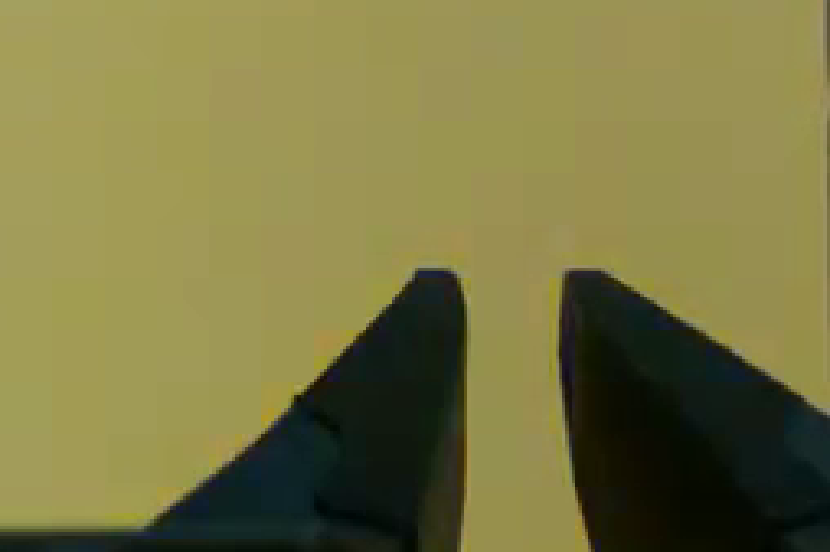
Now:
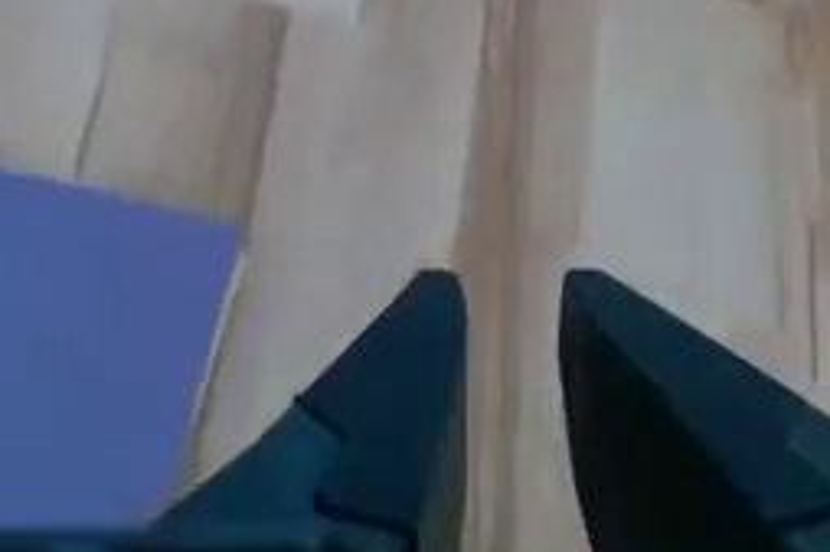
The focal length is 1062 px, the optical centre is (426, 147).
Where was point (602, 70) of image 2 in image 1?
out of view
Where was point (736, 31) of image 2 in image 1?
out of view
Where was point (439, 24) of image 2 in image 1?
out of view
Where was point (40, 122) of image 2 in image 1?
out of view
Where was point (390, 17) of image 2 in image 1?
out of view
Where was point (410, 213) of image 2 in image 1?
out of view
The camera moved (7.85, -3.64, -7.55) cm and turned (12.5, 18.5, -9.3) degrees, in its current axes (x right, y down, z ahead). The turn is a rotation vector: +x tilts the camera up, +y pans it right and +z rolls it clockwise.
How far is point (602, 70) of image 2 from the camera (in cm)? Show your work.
Same point in image 1: out of view, so can't triangulate
Estimated depth ≈ 40.0 cm
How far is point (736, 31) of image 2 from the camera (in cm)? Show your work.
Same point in image 1: out of view, so can't triangulate
Estimated depth ≈ 42.0 cm
